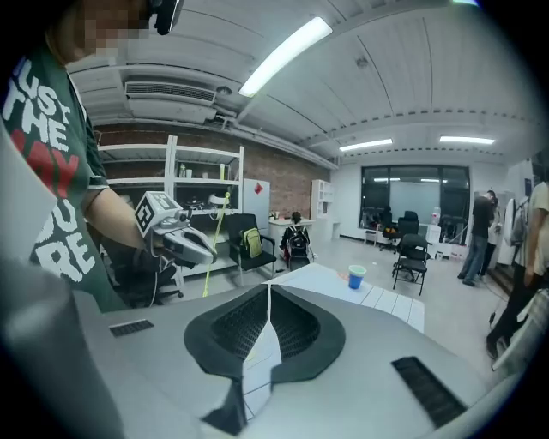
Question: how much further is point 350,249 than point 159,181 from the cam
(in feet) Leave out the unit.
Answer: 6.2

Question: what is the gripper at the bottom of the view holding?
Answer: nothing that i can see

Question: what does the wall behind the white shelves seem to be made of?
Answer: it looks like it's made of brick.

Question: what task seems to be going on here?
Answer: it's not clear, but someone seems to be using a hand-held device with a black and white marker on it near a table.

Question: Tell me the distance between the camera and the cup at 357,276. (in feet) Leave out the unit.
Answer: 1.5

